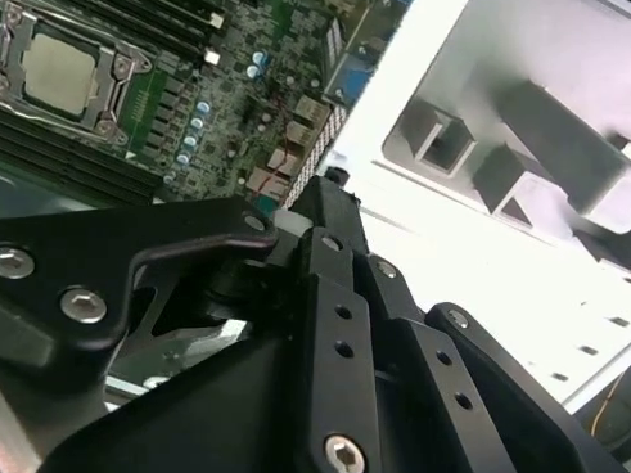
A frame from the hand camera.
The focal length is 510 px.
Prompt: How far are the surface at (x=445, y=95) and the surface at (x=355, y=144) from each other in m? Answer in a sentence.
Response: That's roughly 0.183 meters.

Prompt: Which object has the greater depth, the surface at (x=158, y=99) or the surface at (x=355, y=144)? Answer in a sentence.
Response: The surface at (x=158, y=99) is further away.

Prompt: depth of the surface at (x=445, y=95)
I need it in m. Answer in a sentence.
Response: I'd say 0.349 meters.

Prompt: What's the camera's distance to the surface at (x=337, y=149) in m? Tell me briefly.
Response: 0.194 meters, roughly.

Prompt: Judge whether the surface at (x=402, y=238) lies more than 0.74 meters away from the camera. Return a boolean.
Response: False

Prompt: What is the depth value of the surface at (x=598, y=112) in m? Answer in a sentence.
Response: I'd estimate 0.353 meters.

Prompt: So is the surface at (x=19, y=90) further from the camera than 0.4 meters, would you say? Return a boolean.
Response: False

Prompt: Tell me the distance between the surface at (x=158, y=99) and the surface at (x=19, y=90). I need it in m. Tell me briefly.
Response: Straight line: 0.091 meters.

